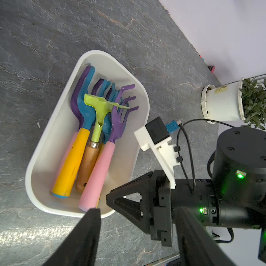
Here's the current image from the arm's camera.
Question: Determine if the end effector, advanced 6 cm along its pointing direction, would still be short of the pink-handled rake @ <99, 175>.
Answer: Yep

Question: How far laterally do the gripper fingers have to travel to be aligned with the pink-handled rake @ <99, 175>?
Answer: 5.9 cm left

